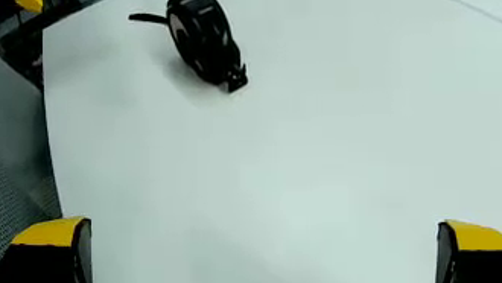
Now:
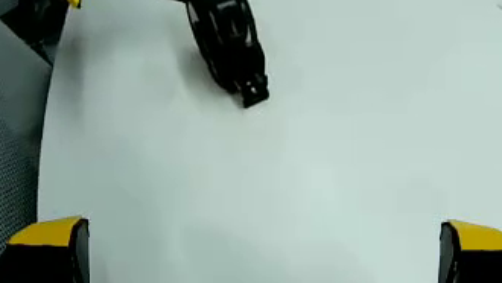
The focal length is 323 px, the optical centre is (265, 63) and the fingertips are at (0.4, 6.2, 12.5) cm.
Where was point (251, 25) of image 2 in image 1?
[226, 26]
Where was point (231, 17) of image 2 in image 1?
[212, 20]
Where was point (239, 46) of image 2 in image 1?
[218, 45]
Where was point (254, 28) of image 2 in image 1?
[229, 29]
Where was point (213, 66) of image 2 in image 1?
[198, 63]
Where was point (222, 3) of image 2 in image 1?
[202, 10]
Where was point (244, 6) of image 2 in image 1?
[219, 11]
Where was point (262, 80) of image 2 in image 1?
[240, 68]
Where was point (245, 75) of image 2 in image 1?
[226, 67]
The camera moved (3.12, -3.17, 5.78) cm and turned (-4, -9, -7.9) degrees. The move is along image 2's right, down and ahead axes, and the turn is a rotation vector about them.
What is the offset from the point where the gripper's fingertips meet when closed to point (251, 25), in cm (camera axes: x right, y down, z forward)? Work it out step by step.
Same point in image 1: (226, 26)
Lens distortion: small
Corrected for the turn = (226, 26) rotated by (4, 9, 7.9) degrees = (284, 2)
Disparity in x = 284 - 251 = 33 px
Pixels from centre = 284 - 265 = 19 px
Depth = (focal length * move right - pixels from centre * move ahead) / disparity = (323 * 3.12 - 19 * 5.78) / 33 = (1007.76 - 109.82) / 33 = 897.94 / 33 = 27.2 cm
Right of the camera = (x - centre x) * depth / focal length = (251 - 265) * 27.2 / 323 = -1.2 cm
Down from the camera = (y - centre y) * depth / focal length = (25 - 63) * 27.2 / 323 = -3.2 cm
Offset = (right, down, depth) - fingertips = (-1.2, -3.2, 27.2) - (0.4, 6.2, 12.5) = (-1.6, -9.4, 14.7) cm
Between the fingers? no
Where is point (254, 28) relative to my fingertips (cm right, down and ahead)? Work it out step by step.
Same point in image 1: (229, 29)
Lens distortion: small
Corrected for the turn = (229, 29) rotated by (4, 9, 7.9) degrees = (286, 5)
Disparity in x = 286 - 254 = 32 px
Pixels from centre = 286 - 265 = 21 px
Depth = (focal length * move right - pixels from centre * move ahead) / disparity = (323 * 3.12 - 21 * 5.78) / 32 = (1007.76 - 121.38) / 32 = 886.38 / 32 = 27.7 cm
Right of the camera = (x - centre x) * depth / focal length = (254 - 265) * 27.7 / 323 = -0.9 cm
Down from the camera = (y - centre y) * depth / focal length = (28 - 63) * 27.7 / 323 = -3.0 cm
Offset = (right, down, depth) - fingertips = (-0.9, -3.0, 27.7) - (0.4, 6.2, 12.5) = (-1.3, -9.2, 15.2) cm
Between the fingers? no
